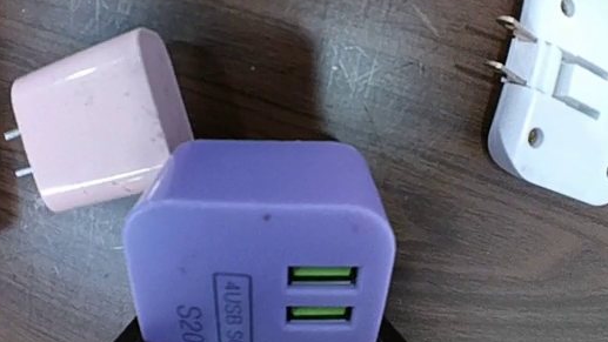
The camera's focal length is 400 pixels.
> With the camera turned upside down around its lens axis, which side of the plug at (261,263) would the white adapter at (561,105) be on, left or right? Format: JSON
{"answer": "left"}
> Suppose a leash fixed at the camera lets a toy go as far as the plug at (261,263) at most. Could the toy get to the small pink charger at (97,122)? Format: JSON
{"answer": "no"}
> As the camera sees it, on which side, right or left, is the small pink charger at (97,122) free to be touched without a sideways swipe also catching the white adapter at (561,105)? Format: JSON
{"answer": "left"}
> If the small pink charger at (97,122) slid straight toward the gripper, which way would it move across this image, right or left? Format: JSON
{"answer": "right"}
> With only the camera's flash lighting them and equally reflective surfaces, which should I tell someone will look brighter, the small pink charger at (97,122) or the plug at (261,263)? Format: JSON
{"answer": "the plug"}
